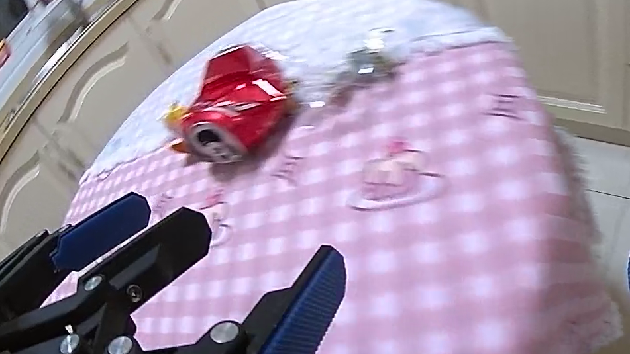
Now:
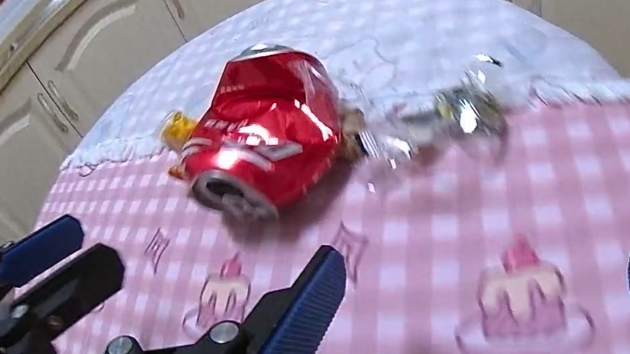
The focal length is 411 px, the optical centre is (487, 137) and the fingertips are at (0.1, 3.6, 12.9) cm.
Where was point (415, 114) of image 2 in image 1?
[335, 75]
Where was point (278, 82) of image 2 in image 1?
[241, 68]
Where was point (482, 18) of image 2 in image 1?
[391, 9]
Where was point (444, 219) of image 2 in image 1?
[355, 135]
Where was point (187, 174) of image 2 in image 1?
[184, 139]
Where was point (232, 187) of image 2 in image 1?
[214, 135]
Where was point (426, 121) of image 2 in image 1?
[341, 77]
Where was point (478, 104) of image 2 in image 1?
[372, 59]
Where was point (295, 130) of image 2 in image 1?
[255, 95]
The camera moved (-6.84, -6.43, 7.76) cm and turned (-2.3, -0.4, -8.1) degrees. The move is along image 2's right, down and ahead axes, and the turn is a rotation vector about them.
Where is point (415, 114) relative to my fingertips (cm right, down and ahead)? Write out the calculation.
Match in image 1: (335, 75)
Lens distortion: too large to triangulate
Estimated depth ≈ 22.9 cm
Right of the camera = (x − centre x) × depth ÷ focal length = (415 − 487) × 22.9 ÷ 411 = -4.0 cm
Down from the camera = (y − centre y) × depth ÷ focal length = (114 − 137) × 22.9 ÷ 411 = -1.3 cm
Offset = (right, down, depth) − fingertips = (-4.0, -1.3, 22.9) − (0.1, 3.6, 12.9) = (-4.1, -4.9, 10.0) cm
Between the fingers? no
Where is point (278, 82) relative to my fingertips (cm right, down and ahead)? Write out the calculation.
Match in image 1: (241, 68)
Lens distortion: too large to triangulate
Estimated depth ≈ 20.8 cm
Right of the camera ≈ -11.8 cm
Down from the camera ≈ -3.1 cm
Offset = (right, down, depth) − fingertips = (-11.8, -3.1, 20.8) − (0.1, 3.6, 12.9) = (-11.9, -6.7, 7.9) cm
Between the fingers? no
